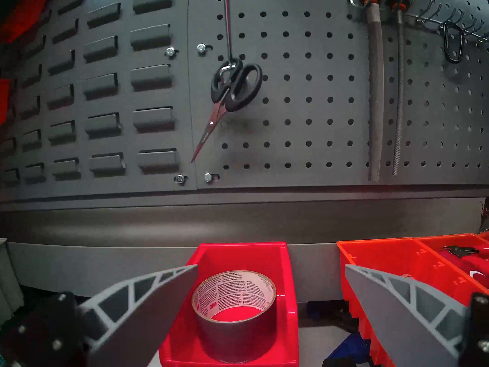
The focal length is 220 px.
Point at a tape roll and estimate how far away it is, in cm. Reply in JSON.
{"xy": [235, 333], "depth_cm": 17.4}
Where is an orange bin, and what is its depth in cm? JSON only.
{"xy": [414, 258], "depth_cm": 24.6}
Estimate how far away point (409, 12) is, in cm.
21.9
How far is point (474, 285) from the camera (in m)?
0.160
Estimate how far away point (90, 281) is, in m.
0.282
